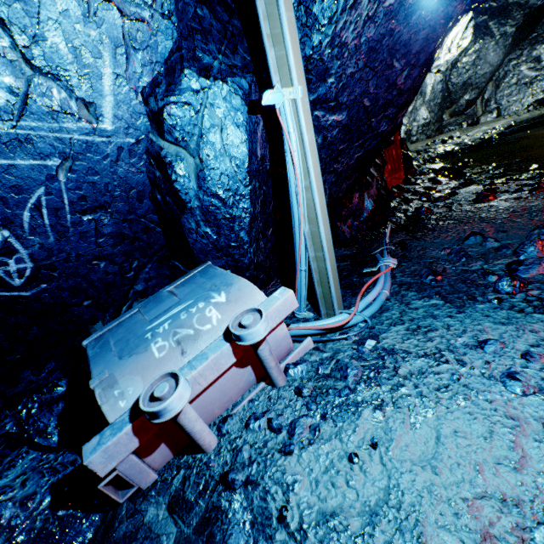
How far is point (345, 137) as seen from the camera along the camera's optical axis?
3014 mm

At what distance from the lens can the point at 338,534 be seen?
1226 mm

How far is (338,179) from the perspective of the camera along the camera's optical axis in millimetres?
3566

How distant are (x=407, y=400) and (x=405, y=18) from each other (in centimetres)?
286

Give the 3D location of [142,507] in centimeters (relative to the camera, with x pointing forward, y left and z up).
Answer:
(166, 79, -144)

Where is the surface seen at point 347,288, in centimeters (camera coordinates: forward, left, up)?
(316, -87, -19)

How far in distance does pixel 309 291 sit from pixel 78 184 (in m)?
2.56

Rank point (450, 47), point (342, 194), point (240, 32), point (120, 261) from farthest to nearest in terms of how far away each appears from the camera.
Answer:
point (450, 47) > point (342, 194) > point (120, 261) > point (240, 32)

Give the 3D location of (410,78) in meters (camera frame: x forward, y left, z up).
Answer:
(2.73, -1.39, 1.94)

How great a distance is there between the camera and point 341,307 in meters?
2.62

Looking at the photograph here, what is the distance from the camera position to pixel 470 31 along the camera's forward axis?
9461mm

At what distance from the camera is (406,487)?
1.30 metres

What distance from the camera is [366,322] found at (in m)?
2.47

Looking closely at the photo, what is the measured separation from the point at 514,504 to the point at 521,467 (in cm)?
17

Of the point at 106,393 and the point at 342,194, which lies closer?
the point at 106,393

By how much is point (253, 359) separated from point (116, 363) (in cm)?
98

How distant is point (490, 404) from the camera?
1505 mm

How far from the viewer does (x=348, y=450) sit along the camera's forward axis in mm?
1540

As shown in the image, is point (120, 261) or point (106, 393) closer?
point (106, 393)

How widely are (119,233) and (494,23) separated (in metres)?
17.7

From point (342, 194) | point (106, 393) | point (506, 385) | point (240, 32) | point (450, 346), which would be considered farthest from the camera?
point (342, 194)

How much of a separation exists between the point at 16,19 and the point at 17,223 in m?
1.27

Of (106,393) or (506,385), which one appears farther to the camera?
(106,393)
